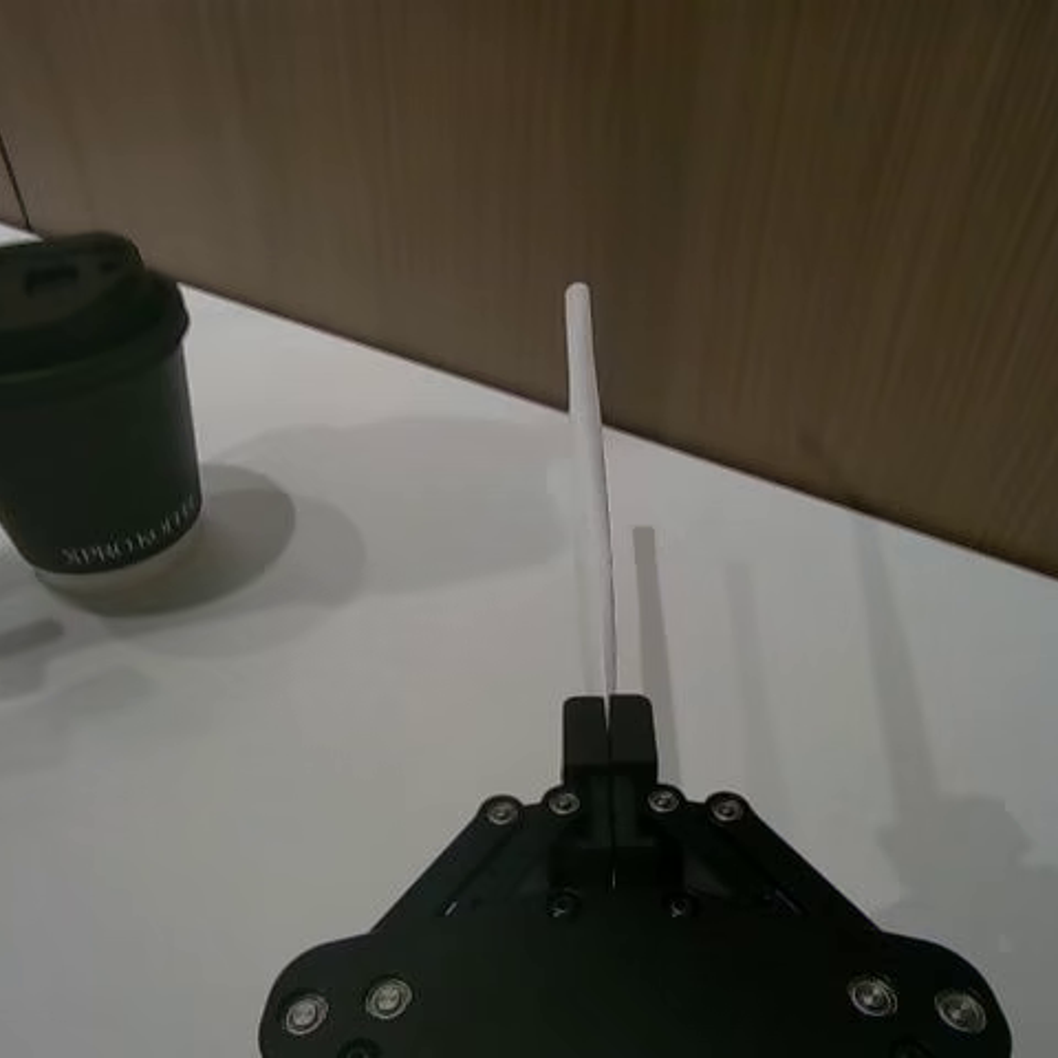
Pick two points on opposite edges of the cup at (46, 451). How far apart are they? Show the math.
Actual size ~ 11.8 cm
Opposite edges: (20, 243), (64, 588)
Size in pixels = sqrt((64 - 20)**2 + (588 - 243)**2) = 348 px
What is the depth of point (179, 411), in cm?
29.9
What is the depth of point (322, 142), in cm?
41.3
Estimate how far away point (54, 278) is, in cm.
27.7
